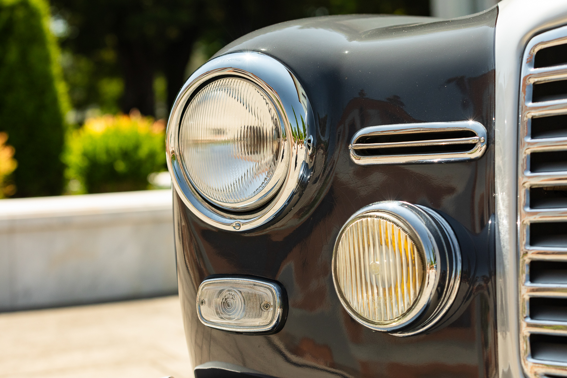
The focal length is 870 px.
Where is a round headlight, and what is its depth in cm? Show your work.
Pixel: (240, 141)
Endpoints: (233, 230), (249, 51)
Apparent span = sqrt((249 - 233)**2 + (230 - 51)**2) = 180 px
Real span ~ 23.2 cm
Distance from the camera = focal length * real span / apparent span = 870 * 23.2 / 180 = 112.1 cm
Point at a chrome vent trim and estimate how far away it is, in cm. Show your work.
Pixel: (415, 143)
Endpoints: (349, 148), (486, 139)
Apparent span = sqrt((486 - 349)**2 + (148 - 139)**2) = 137 px
Real span ~ 16.6 cm
Distance from the camera = focal length * real span / apparent span = 870 * 16.6 / 137 = 105.4 cm
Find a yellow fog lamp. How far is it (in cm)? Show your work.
Pixel: (397, 267)
Endpoints: (382, 202), (410, 334)
Apparent span = sqrt((410 - 382)**2 + (334 - 202)**2) = 135 px
Real span ~ 15.9 cm
Distance from the camera = focal length * real span / apparent span = 870 * 15.9 / 135 = 102.5 cm
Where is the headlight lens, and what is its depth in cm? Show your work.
Pixel: (233, 144)
Endpoints: (221, 78), (246, 209)
Apparent span = sqrt((246 - 221)**2 + (209 - 78)**2) = 133 px
Real span ~ 17.3 cm
Distance from the camera = focal length * real span / apparent span = 870 * 17.3 / 133 = 113.2 cm
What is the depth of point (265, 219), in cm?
111.5
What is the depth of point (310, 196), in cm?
110.4
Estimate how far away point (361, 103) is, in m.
1.094
